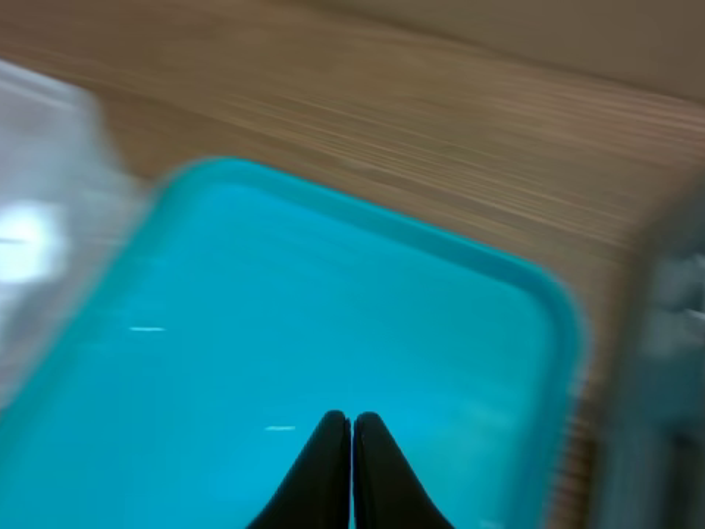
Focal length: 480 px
Q: How distant is the point at <591, 58> from the point at <670, 274> (cm)?
A: 22.8 centimeters.
Q: How distant is the point at <689, 37> from the point at <616, 219> (cm)?
A: 14.8 centimeters.
Q: How distant is the point at <642, 501> from the point at <153, 124> (cm)?
A: 41.9 centimeters.
Q: Which is the more faraway one, the point at <591, 58> or the point at <526, 388>?
A: The point at <591, 58>.
Q: Estimate depth: the point at <616, 219>. In cm, please.
A: 34.0 centimeters.
Q: Is the point at <670, 274> farther from the camera than the point at <689, 37>, or is it the other way around?
A: The point at <689, 37>.
Q: Please tell me the depth of the point at <642, 501> as seen from the camera. In cm, please.
A: 20.6 centimeters.
Q: Please report the distance between the lens and the point at <153, 124>. In cm, please.
A: 40.3 centimeters.
